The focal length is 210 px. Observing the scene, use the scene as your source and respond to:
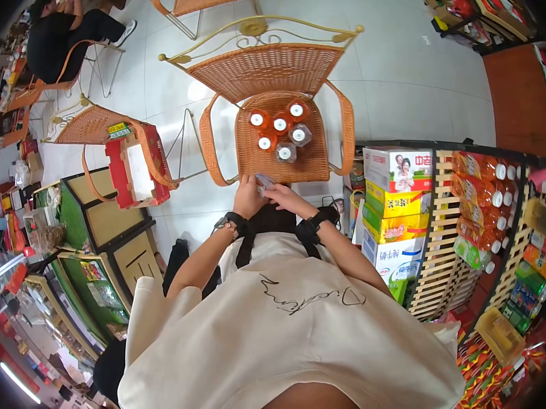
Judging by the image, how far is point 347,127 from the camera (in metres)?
0.645

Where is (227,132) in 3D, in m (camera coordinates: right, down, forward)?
(-0.299, -0.472, 1.299)

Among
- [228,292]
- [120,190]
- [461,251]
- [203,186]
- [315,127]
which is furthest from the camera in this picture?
[203,186]

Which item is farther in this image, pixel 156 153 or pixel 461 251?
pixel 156 153

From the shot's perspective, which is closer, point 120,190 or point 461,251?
point 461,251

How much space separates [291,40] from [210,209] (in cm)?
137.5

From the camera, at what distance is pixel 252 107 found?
0.836m

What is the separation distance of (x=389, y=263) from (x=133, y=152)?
4.552 ft

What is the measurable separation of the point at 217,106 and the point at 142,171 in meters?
0.618

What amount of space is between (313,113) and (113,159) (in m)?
1.058

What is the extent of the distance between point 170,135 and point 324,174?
41.05 inches

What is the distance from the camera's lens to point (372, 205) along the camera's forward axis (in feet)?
2.654

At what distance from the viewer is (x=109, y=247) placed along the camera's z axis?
1034 millimetres

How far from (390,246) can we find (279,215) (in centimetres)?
47.2

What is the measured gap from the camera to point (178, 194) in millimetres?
1528

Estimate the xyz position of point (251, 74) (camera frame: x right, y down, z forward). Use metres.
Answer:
(-0.064, -0.387, 0.533)

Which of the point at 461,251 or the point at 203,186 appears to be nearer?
the point at 461,251

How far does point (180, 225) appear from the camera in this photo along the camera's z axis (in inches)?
59.70

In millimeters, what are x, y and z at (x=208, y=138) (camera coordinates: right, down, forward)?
(-229, -233, 686)

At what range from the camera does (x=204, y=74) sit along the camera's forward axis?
1.572ft

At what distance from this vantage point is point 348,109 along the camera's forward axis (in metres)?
0.622

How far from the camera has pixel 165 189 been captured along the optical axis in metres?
0.953

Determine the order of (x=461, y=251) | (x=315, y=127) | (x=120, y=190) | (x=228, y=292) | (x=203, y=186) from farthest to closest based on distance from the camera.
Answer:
1. (x=203, y=186)
2. (x=120, y=190)
3. (x=315, y=127)
4. (x=461, y=251)
5. (x=228, y=292)
